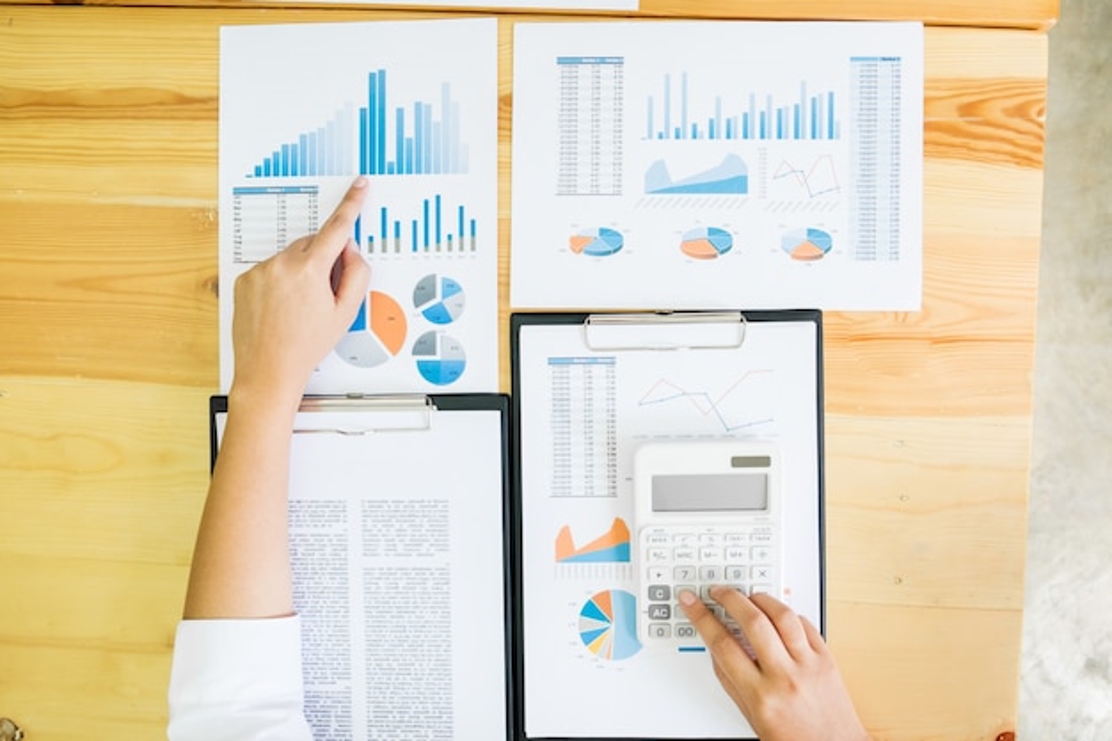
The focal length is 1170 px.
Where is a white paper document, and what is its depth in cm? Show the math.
Pixel: (718, 164)
Endpoints: (516, 167), (921, 164)
Size in the image = sqrt((921 - 516)**2 + (167 - 164)**2) = 405 px
True size ~ 29.4 cm
Depth = focal length * true size / size in the image = 1170 * 29.4 / 405 = 84.9 cm
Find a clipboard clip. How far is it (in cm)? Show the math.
Pixel: (665, 331)
Endpoints: (583, 333), (746, 327)
Size in the image = sqrt((746 - 583)**2 + (333 - 327)**2) = 163 px
True size ~ 11.8 cm
Depth = focal length * true size / size in the image = 1170 * 11.8 / 163 = 84.7 cm
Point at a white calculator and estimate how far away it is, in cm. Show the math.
Pixel: (704, 530)
Endpoints: (665, 645), (732, 441)
Size in the image = sqrt((732 - 665)**2 + (645 - 441)**2) = 215 px
True size ~ 15.1 cm
Depth = focal length * true size / size in the image = 1170 * 15.1 / 215 = 82.2 cm
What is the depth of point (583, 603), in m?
0.84
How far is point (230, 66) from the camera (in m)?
0.85
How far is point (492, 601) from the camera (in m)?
0.84
